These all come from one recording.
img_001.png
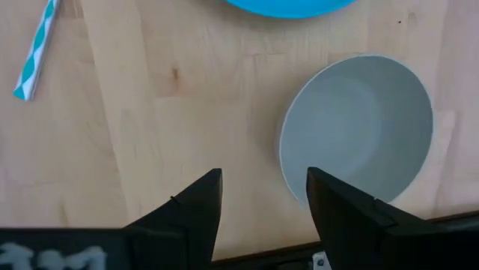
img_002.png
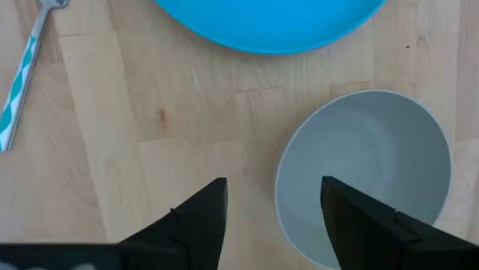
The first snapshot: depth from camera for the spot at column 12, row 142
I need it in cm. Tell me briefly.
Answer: Close to 21.4 cm.
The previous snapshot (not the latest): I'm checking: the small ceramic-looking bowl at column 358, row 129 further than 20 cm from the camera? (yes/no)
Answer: yes
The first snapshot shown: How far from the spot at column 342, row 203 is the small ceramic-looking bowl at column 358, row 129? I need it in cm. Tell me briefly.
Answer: 23.0 cm or so.
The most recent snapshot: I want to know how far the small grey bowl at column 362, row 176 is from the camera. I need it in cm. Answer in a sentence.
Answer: It's 26.7 cm away.
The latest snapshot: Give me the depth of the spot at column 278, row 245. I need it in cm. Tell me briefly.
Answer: About 26.7 cm.
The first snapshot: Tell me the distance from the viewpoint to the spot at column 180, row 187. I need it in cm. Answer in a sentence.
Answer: The spot at column 180, row 187 sits about 25.3 cm away.
